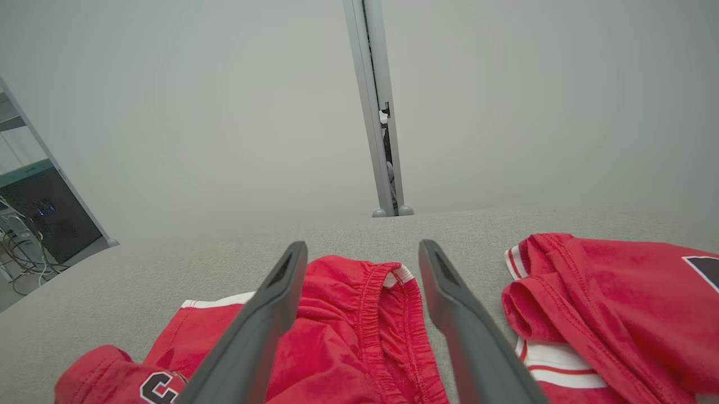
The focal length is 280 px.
Question: Does the gap between the lens and the point at (514, 182) exceed 0.4 meters?
A: Yes B: No
Answer: A: Yes

Question: Next: the point at (458, 92) or the point at (69, 219), which is closer to the camera?
A: the point at (69, 219) B: the point at (458, 92)
Answer: B: the point at (458, 92)

Question: Is the point at (73, 143) out past 0.4 meters from the camera?
A: No B: Yes
Answer: B: Yes

Question: How far does the point at (456, 36) lie from the point of view of this shot?
A: 1.155 meters B: 0.533 meters C: 1.700 meters D: 0.785 meters
Answer: B: 0.533 meters

Question: What depth does the camera see the point at (181, 293) at?
A: 0.213 meters B: 0.347 meters
Answer: B: 0.347 meters

Question: Report the depth value at the point at (550, 350).
A: 0.188 meters B: 0.374 meters C: 0.744 meters
Answer: A: 0.188 meters

